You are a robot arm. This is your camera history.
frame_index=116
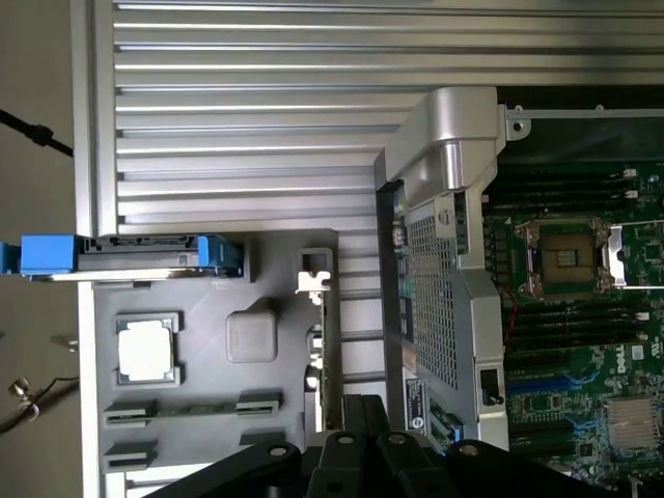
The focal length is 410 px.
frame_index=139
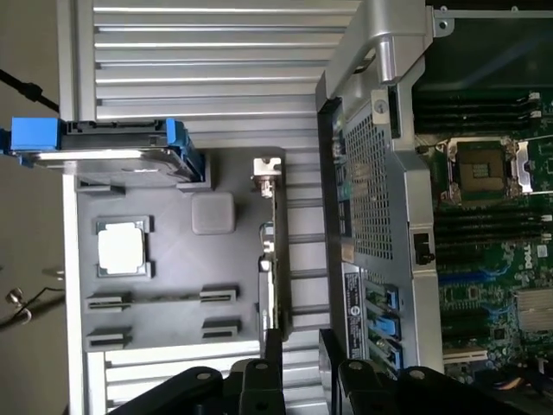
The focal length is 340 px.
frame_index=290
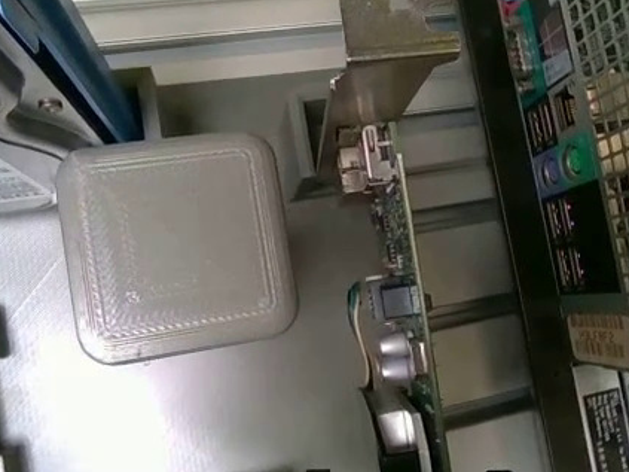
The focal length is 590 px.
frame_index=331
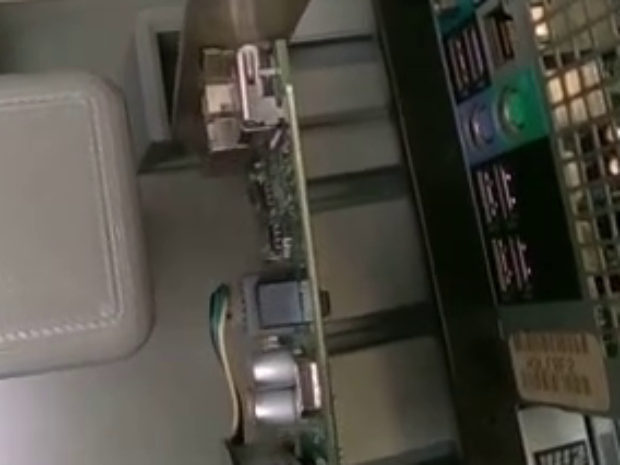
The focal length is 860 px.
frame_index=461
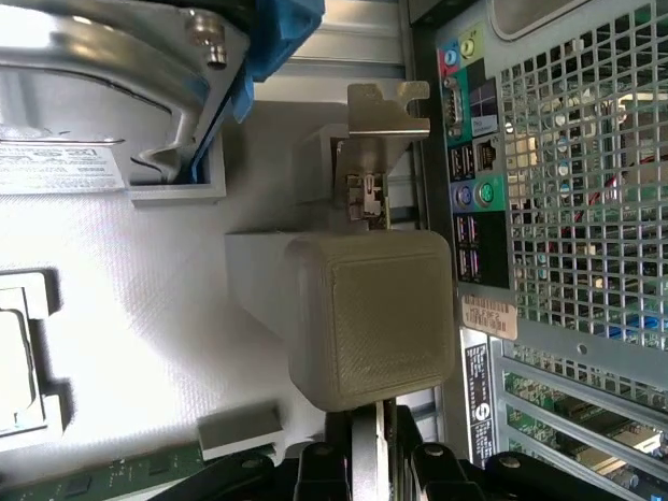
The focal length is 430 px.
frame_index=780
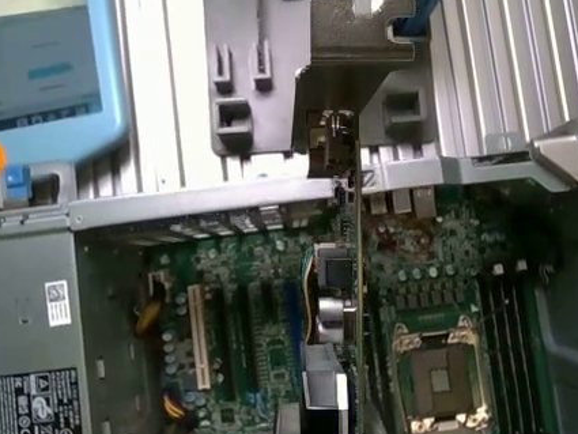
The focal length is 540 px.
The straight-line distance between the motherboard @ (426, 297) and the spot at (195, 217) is 8.5 inches.
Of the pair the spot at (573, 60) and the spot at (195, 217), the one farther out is the spot at (573, 60).
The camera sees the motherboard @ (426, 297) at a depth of 17.8 inches.
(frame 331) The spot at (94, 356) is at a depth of 3.2 inches.
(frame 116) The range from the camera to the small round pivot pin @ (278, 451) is 4.0 inches.
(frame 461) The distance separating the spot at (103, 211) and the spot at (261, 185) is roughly 2.7 inches.
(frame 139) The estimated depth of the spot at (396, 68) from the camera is 8.6 inches.
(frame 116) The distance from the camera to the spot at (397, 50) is 15.7 inches.
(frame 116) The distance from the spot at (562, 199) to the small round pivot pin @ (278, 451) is 15.0 inches.
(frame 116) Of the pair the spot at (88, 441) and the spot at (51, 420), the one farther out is the spot at (51, 420).
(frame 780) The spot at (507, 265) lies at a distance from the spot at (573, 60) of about 8.3 inches.
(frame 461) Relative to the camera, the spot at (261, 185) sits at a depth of 7.9 inches.
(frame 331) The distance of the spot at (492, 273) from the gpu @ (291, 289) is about 4.8 inches.
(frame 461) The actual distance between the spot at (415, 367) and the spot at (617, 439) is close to 6.0 inches.
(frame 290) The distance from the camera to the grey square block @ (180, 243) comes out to 2.9 inches.
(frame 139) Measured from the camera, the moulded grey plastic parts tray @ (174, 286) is 13.9 inches away.
